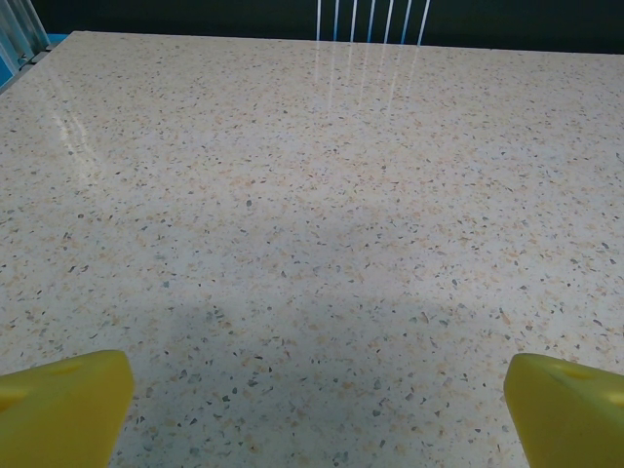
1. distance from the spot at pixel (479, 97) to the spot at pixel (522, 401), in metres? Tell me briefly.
Going straight from the spot at pixel (479, 97) to the spot at pixel (522, 401) covers 0.306 metres.
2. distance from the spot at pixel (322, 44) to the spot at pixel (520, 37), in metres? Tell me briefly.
Going straight from the spot at pixel (322, 44) to the spot at pixel (520, 37) covers 0.221 metres.
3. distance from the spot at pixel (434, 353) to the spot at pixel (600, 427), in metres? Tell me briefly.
Going straight from the spot at pixel (434, 353) to the spot at pixel (600, 427) covers 0.113 metres.
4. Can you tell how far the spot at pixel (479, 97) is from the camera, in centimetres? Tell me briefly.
The spot at pixel (479, 97) lies at roughly 32.9 centimetres from the camera.
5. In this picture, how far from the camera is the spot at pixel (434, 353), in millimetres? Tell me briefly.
Looking through the camera, the spot at pixel (434, 353) is about 174 millimetres away.
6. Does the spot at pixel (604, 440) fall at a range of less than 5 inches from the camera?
Yes.
